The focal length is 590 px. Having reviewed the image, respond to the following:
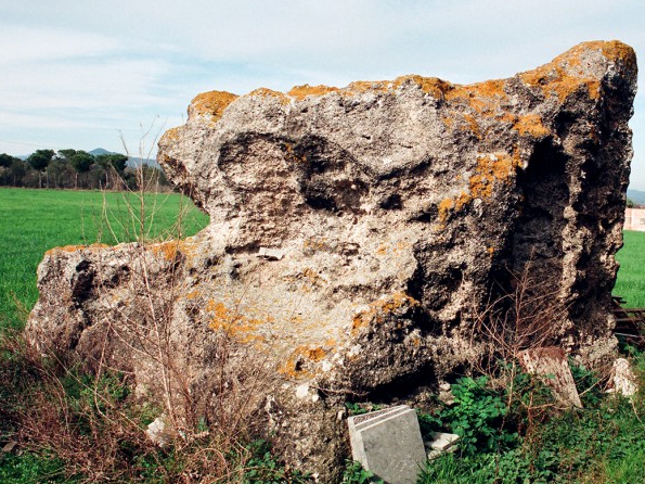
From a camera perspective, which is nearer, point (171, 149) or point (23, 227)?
point (171, 149)

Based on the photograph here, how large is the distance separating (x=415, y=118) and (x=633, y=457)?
3.29 meters

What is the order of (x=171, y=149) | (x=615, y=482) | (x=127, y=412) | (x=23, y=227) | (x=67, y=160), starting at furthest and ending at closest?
(x=67, y=160) > (x=23, y=227) > (x=171, y=149) > (x=127, y=412) > (x=615, y=482)

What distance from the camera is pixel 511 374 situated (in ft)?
16.3

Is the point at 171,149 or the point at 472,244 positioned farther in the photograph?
the point at 171,149

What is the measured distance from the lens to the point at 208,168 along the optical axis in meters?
5.86

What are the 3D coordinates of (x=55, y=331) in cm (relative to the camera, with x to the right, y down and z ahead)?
(-279, 94, 638)

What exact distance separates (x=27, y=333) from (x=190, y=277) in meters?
2.18

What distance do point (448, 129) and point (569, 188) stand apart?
5.76ft

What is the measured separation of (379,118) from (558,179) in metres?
2.14

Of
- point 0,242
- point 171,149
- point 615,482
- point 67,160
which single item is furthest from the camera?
point 67,160

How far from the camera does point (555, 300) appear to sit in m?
6.06

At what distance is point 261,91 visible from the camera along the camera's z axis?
5.64m

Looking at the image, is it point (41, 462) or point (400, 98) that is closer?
point (41, 462)

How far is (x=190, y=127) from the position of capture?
6.09 meters

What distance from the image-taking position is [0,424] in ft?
16.5

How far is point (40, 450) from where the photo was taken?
184 inches

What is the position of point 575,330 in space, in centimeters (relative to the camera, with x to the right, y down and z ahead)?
(274, 96, 633)

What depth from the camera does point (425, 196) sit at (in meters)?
5.21

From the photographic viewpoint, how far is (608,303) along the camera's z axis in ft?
22.2

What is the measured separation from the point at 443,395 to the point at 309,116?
8.83ft

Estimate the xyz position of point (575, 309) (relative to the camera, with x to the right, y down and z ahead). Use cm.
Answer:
(274, 73, 633)

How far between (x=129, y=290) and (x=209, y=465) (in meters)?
2.70
